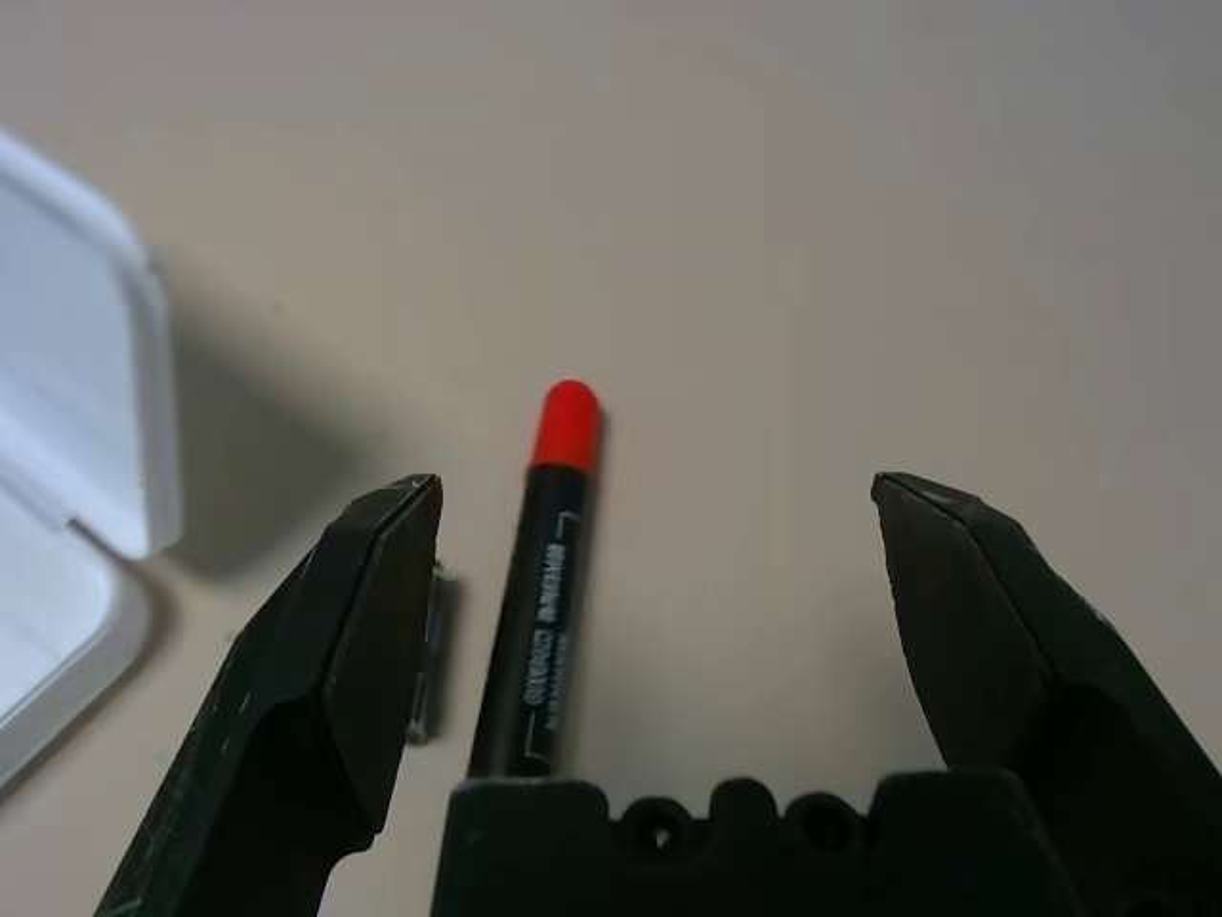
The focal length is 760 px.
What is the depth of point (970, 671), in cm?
9.1
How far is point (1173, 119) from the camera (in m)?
0.349
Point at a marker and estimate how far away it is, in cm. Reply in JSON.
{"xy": [524, 688], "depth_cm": 17.4}
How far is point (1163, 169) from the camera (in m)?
0.327
